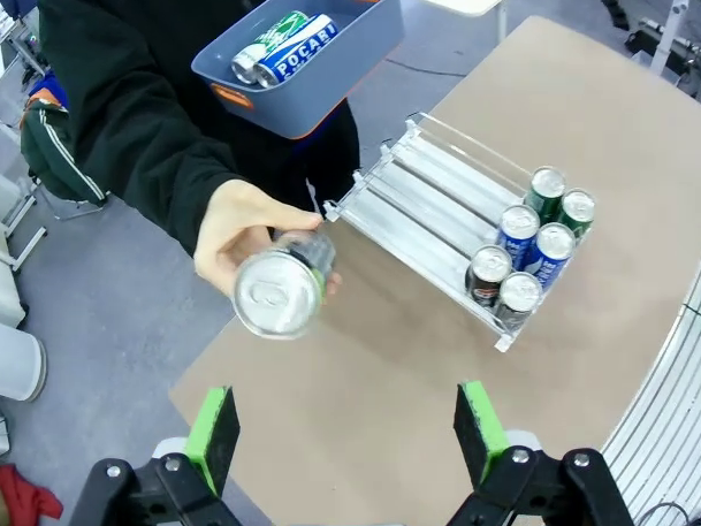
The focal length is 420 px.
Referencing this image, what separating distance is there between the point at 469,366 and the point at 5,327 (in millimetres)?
2240

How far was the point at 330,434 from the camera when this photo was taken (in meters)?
0.589

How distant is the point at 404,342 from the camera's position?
2.037 ft

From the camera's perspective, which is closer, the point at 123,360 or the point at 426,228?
the point at 426,228

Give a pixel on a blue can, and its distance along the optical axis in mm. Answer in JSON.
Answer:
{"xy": [297, 47], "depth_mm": 516}

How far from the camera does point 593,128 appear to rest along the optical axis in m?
0.686

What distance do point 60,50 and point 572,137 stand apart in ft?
2.854

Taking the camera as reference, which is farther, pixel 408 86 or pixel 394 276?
pixel 408 86

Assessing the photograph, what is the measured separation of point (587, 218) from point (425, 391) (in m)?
0.338

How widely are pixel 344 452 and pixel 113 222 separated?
2053 millimetres

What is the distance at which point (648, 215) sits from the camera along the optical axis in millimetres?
601

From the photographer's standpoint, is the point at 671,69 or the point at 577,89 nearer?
the point at 577,89

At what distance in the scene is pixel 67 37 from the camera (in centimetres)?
41.0

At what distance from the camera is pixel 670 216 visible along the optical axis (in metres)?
0.589

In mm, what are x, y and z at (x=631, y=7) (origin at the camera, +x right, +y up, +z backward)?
(1920, 1740, -1954)

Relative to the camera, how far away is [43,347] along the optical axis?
1.817 m

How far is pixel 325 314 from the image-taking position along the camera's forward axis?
66.4 cm

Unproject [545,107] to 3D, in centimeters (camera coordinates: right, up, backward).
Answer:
(38.9, 31.0, -72.5)
